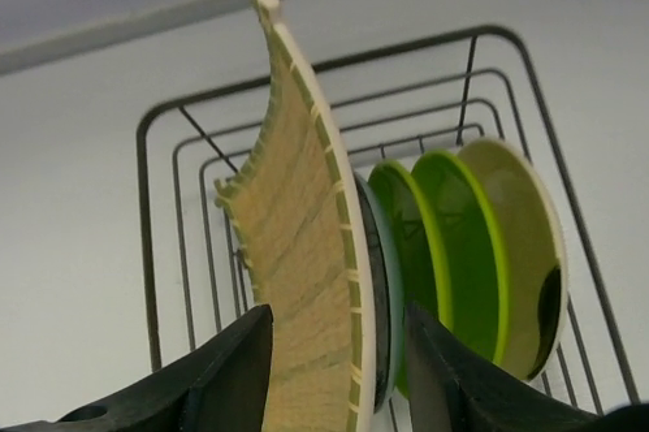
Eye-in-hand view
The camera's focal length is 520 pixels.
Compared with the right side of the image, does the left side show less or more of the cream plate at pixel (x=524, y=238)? Less.
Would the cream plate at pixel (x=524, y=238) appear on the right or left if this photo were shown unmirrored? Right.
